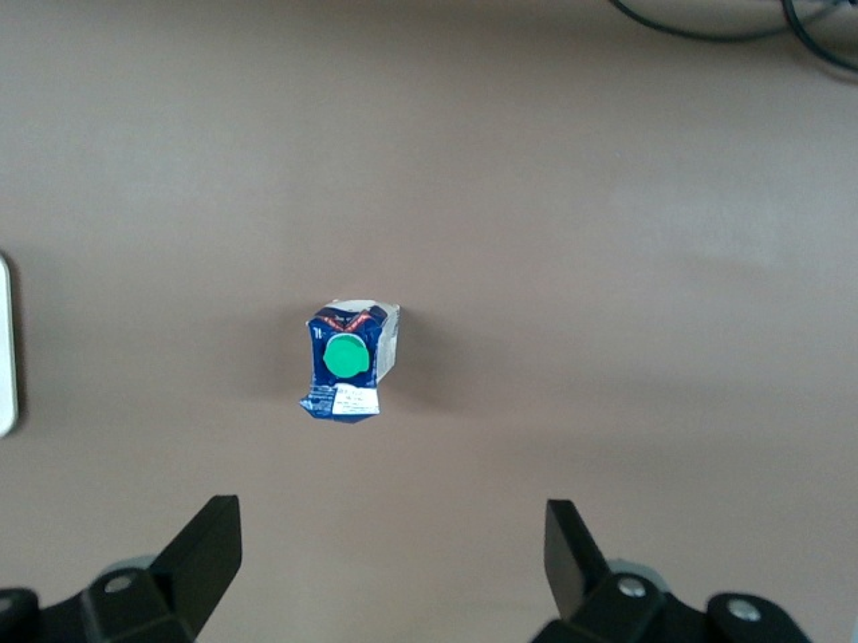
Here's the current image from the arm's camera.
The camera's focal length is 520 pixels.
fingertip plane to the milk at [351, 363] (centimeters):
23.3
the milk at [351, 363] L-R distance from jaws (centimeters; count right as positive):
-4.8
